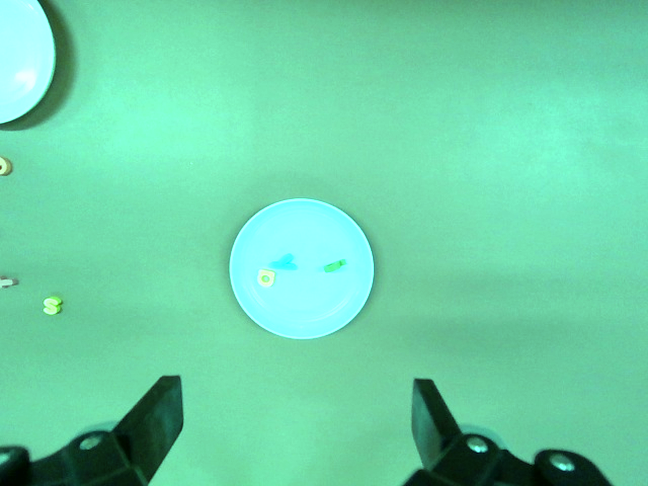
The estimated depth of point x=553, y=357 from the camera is 58.6cm.
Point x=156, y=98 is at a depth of 53.1cm.
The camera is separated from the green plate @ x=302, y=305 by 57.2cm.
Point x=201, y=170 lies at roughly 54.6cm from the camera.
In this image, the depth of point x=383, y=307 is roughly 57.5cm.
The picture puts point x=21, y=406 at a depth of 60.7cm.
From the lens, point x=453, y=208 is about 55.2cm away.
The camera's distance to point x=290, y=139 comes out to 53.9cm.
